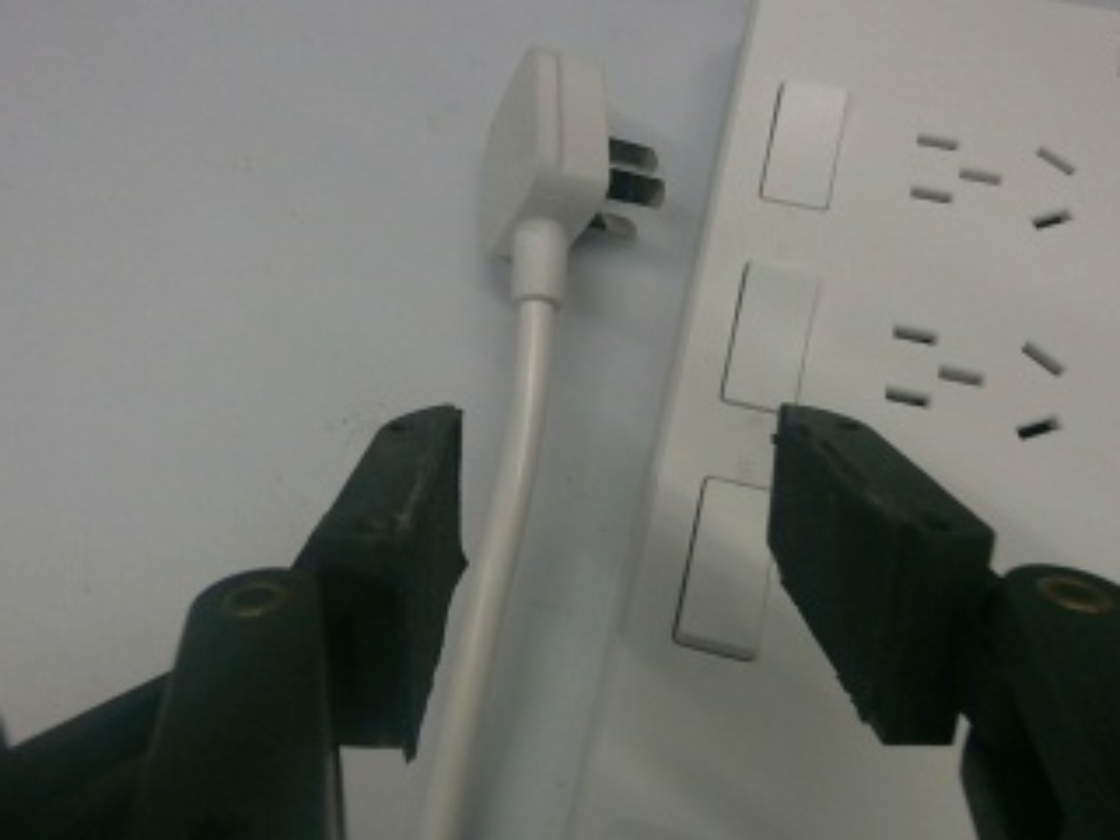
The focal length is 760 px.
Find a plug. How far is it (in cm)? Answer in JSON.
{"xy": [561, 166], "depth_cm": 14.7}
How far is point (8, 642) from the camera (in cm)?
15.8
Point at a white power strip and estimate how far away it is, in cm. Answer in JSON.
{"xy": [925, 281], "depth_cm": 14.5}
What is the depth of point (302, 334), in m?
0.18
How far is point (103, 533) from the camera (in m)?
0.16
